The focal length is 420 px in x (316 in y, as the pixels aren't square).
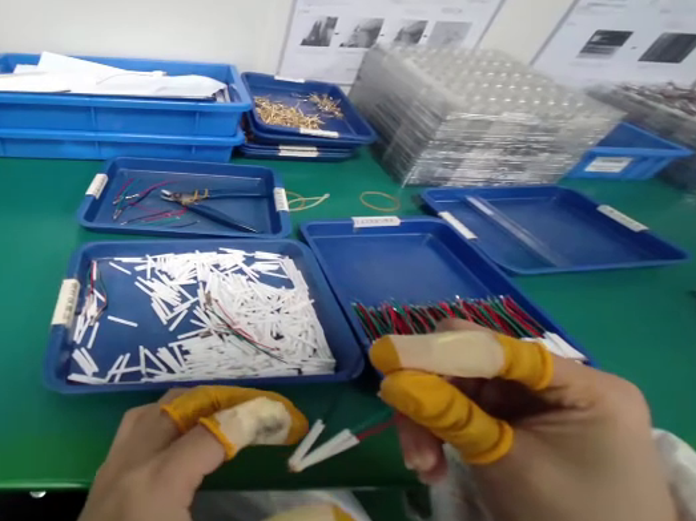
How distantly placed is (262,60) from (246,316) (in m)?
0.544

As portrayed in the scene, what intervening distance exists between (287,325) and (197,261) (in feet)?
0.355

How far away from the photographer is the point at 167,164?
473 mm

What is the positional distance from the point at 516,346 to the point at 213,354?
0.216m

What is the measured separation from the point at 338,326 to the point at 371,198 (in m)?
0.251

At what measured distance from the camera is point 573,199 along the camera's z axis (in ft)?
2.153

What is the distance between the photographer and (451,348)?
172 millimetres

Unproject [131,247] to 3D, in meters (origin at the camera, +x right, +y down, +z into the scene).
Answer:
(-0.193, -0.008, 0.361)

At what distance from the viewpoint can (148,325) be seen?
0.324 metres

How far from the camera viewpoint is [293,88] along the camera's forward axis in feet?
2.057

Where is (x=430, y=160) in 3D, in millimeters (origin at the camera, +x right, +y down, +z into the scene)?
(100, -164, 557)

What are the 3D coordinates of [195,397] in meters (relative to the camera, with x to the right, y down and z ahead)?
(-0.063, 0.076, 0.186)

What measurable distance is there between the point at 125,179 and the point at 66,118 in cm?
11.8

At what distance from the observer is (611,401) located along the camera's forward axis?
181 millimetres

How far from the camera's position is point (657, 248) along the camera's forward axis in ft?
1.887

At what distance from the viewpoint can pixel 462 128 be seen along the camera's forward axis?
1.723 feet

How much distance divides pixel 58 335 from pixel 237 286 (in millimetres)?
150

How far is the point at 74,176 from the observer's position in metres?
0.405
